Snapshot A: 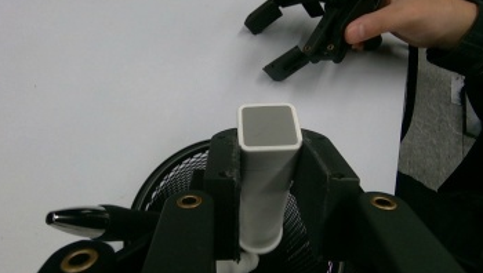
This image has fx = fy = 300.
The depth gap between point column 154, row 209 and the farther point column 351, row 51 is 21.9 centimeters.
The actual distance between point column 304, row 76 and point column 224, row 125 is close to 10.9 centimeters.
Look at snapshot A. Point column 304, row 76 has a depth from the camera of 31.9 centimeters.
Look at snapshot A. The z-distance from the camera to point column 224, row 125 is 27.4 centimeters.
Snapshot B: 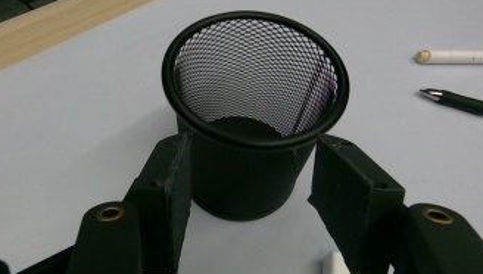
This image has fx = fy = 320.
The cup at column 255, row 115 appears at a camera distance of 24.6 centimeters.
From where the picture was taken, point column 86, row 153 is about 23.2 centimeters away.
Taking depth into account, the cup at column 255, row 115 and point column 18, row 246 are 18.0 centimeters apart.
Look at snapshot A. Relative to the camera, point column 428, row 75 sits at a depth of 133.1 centimeters.
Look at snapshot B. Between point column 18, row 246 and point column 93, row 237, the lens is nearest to point column 93, row 237.
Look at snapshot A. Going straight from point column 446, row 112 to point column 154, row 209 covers 139.8 centimeters.
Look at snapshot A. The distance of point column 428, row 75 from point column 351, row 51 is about 122.4 centimeters.
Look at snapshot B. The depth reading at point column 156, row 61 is 29.1 centimeters.
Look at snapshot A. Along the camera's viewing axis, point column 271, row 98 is 29.7 centimeters out.
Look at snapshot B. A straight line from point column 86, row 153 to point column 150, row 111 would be 6.0 centimeters long.
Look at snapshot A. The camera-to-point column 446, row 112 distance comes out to 121.3 centimeters.
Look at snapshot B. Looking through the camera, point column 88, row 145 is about 23.6 centimeters away.
